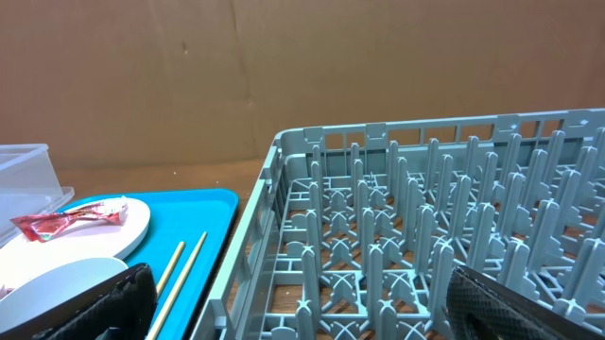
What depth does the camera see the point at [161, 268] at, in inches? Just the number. 14.4
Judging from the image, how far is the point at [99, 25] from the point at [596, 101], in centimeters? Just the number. 91.8
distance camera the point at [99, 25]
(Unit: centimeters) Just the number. 54.7
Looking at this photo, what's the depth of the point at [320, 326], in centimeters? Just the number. 26.8
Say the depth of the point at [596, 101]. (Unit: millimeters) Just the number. 563
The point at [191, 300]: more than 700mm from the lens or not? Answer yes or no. No.
